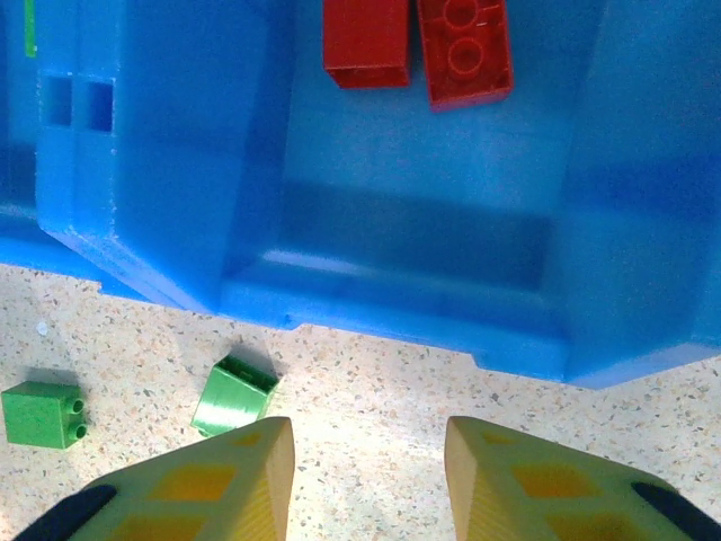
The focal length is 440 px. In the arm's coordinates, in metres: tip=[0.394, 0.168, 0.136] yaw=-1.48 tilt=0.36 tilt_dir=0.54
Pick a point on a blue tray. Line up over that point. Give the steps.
Blue tray: at (383, 304)
Going straight down, the gripper lands at: (398, 344)
Gap right in the picture ≈ -0.006 m
Gap up in the picture ≈ 0.015 m
Picture right, in the arm's axes = (cos(yaw), sin(yaw)) = (cos(-1.48), sin(-1.48)) = (0.091, -0.996)
Picture up, in the arm's axes = (-sin(yaw), cos(yaw)) = (0.996, 0.091)
Move = gap right × picture right + gap up × picture up = -0.006 × (0.091, -0.996) + 0.015 × (0.996, 0.091) = (0.014, 0.007) m
New position = tip + move = (0.394, 0.168) + (0.014, 0.007) = (0.408, 0.175) m
Distance to move = √(0.014² + 0.007²) = 0.016 m
Lined up to begin with (within 0.02 m)? 0.016 < 0.02, so yes
